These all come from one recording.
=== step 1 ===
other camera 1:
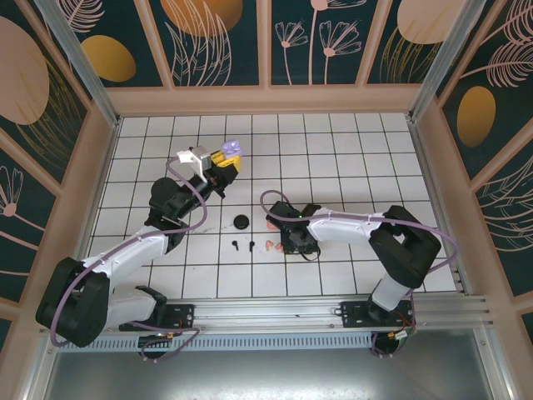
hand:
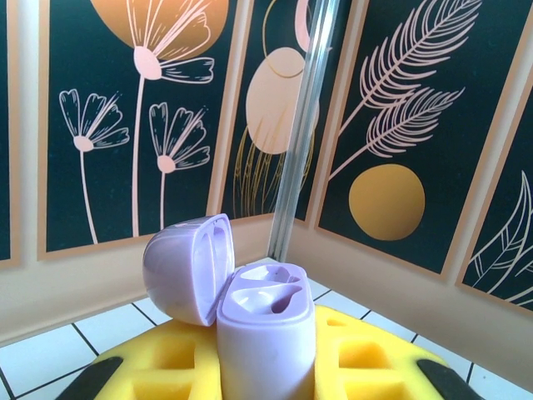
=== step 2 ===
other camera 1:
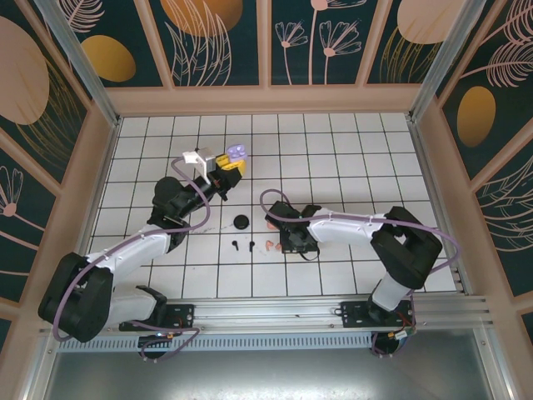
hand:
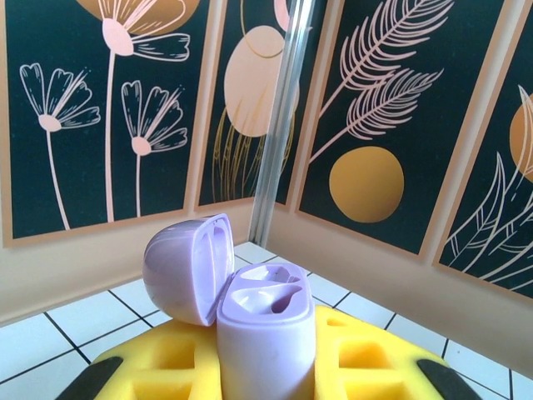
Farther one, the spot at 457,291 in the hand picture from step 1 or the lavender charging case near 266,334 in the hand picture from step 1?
spot at 457,291 in the hand picture from step 1
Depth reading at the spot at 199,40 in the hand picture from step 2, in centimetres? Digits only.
60.3
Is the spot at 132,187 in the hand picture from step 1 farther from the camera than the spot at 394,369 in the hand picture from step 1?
yes
